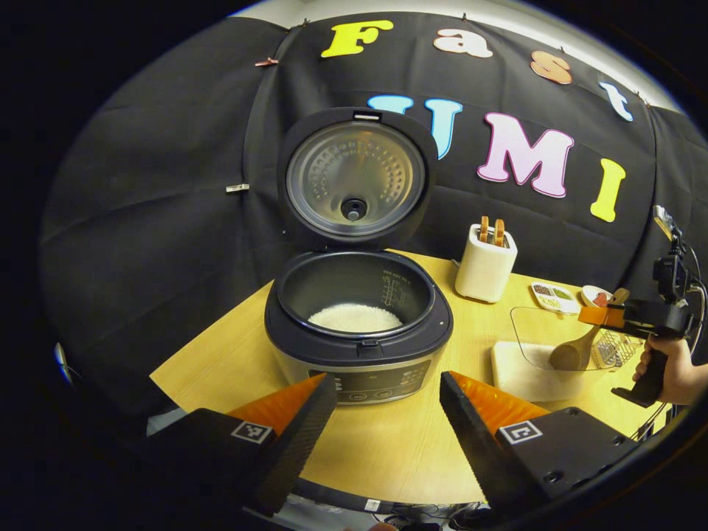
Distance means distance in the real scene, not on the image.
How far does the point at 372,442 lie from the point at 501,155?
88.7 cm

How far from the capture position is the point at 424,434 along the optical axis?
0.222 m

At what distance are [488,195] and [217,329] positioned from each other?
855 millimetres

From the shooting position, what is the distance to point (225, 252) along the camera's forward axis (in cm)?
86.7

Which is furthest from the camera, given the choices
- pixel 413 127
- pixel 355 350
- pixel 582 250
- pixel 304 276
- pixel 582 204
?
pixel 582 250

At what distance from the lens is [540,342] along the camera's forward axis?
1.171 feet

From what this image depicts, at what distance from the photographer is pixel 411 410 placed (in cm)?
26.2

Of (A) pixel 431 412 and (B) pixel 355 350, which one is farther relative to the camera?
(A) pixel 431 412

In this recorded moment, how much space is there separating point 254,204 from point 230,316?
619mm

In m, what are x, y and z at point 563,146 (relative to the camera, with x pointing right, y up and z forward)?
(0.692, 0.488, 0.461)

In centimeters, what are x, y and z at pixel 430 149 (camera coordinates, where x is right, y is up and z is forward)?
(9.8, 18.2, 27.4)

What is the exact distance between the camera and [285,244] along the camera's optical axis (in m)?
0.957

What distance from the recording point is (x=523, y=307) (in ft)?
1.584

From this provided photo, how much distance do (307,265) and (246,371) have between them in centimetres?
22.3

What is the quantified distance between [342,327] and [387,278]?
117 millimetres

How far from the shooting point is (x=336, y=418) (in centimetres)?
25.3

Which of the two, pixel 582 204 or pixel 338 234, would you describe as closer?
pixel 338 234

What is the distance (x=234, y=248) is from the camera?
0.915 metres

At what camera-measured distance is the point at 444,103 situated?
0.574 meters

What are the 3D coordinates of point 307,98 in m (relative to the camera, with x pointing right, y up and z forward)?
(-0.216, 0.740, 0.692)

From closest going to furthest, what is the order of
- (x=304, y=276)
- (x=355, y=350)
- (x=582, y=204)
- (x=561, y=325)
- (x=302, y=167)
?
(x=355, y=350)
(x=302, y=167)
(x=304, y=276)
(x=561, y=325)
(x=582, y=204)

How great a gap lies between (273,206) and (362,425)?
2.935 feet

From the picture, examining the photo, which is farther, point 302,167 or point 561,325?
point 561,325
